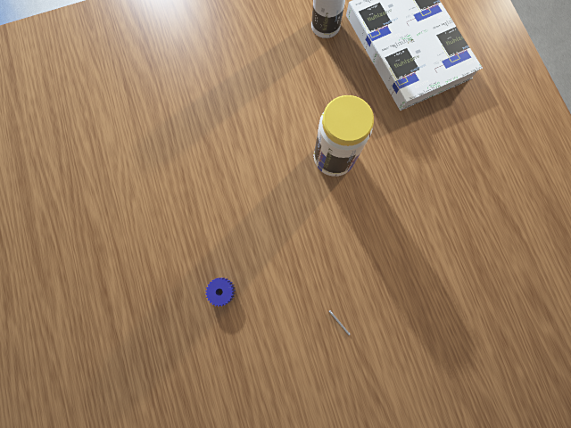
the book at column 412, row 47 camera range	557 mm
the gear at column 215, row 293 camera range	499 mm
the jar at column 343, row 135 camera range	411 mm
